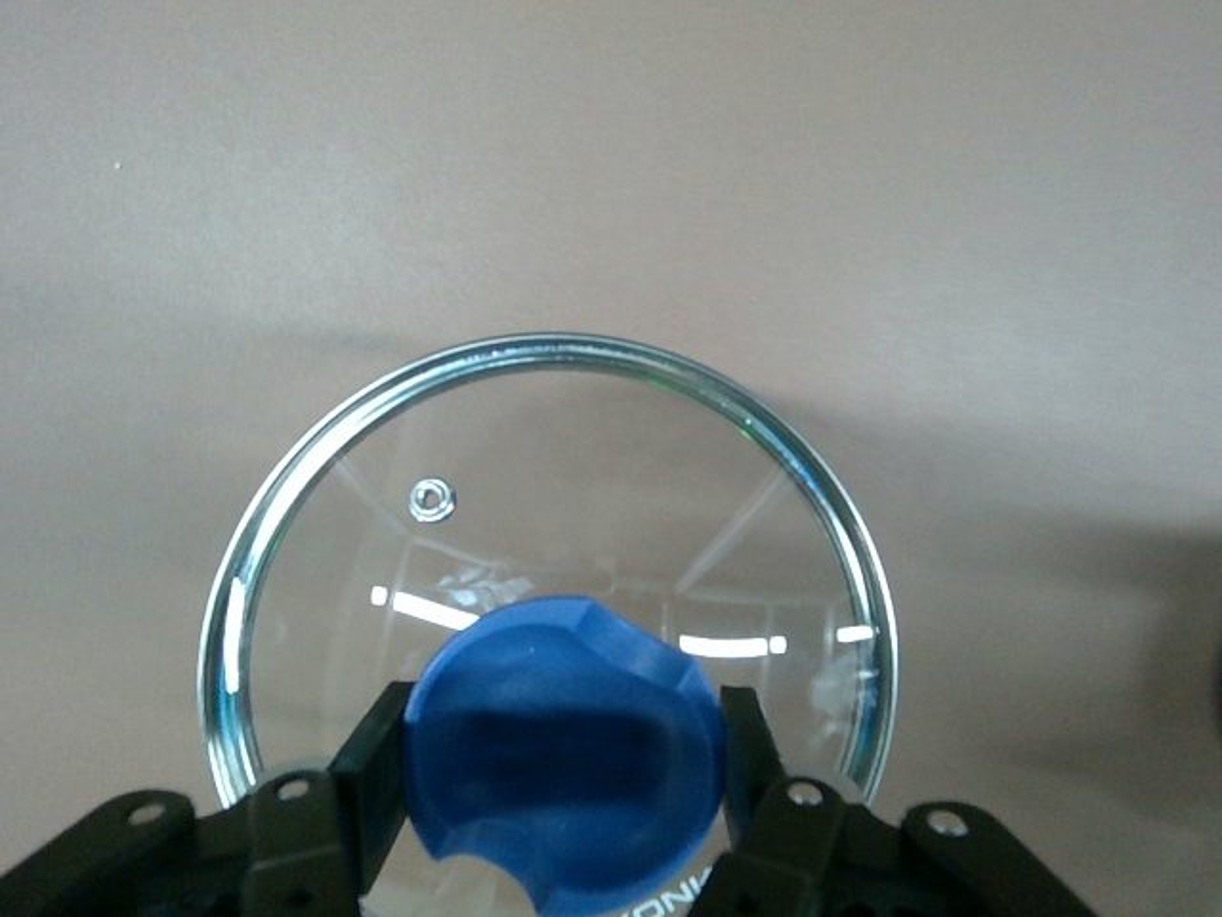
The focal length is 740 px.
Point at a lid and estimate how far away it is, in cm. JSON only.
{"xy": [510, 469], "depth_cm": 31.9}
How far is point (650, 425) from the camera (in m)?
0.322
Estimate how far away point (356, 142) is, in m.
0.297
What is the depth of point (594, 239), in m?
0.310
